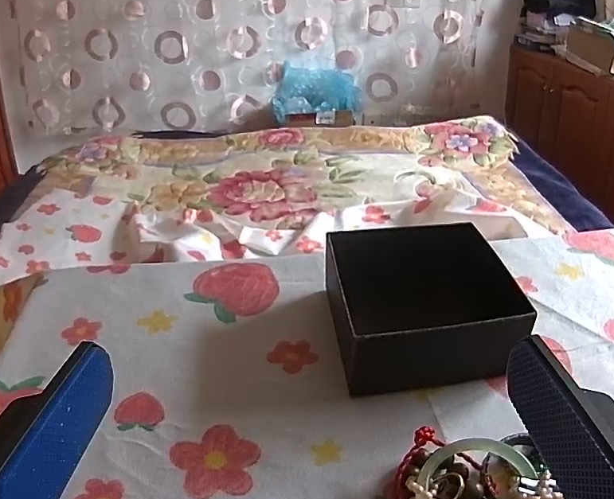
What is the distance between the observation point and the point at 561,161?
6.054ft

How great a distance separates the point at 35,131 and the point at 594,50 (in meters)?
2.441

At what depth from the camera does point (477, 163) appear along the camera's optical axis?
1.337m

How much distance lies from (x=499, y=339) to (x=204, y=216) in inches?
32.35

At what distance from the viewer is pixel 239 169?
1.327 meters

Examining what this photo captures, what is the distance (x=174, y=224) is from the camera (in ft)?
3.197

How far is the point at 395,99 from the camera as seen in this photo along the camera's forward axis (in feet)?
7.054

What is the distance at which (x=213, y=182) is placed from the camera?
126.2 cm

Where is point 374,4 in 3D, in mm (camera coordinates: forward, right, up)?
(1941, 298, 1067)

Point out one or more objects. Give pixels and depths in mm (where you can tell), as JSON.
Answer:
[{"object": "strawberry-print cloth", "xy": [232, 461], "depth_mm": 276}, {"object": "pale green bangle", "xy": [475, 493]}]

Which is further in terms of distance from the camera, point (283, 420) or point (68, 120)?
point (68, 120)

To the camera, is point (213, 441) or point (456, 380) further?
point (456, 380)

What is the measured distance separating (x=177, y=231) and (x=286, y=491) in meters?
0.713

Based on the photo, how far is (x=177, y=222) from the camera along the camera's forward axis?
3.240 ft

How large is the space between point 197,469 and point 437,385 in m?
0.167

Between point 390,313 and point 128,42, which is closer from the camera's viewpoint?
point 390,313

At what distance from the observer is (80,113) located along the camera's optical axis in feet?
6.580

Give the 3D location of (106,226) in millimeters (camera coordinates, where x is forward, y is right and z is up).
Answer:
(1011, -439, 45)
